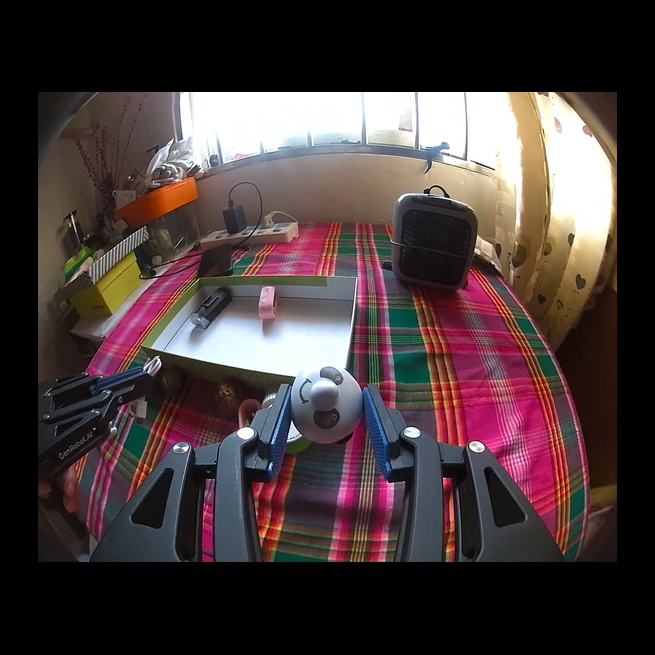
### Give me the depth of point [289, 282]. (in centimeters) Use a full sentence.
The estimated depth of point [289, 282] from the camera is 28.0 cm.

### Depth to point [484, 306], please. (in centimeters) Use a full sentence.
From where the picture was taken, point [484, 306] is about 27.2 cm away.

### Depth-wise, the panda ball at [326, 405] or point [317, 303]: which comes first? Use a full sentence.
Of the two, the panda ball at [326, 405] and point [317, 303], the one nearest the camera is the panda ball at [326, 405].

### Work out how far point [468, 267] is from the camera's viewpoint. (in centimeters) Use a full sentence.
Seen from the camera, point [468, 267] lies at a depth of 25.2 cm.

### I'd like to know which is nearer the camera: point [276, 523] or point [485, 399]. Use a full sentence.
The nearer to the camera, of point [276, 523] and point [485, 399], is point [276, 523].

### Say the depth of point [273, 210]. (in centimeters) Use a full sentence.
The estimated depth of point [273, 210] from the camera is 55.9 cm.

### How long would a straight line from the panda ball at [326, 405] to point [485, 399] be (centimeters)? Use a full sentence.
The distance separating the panda ball at [326, 405] and point [485, 399] is roughly 17.2 cm.

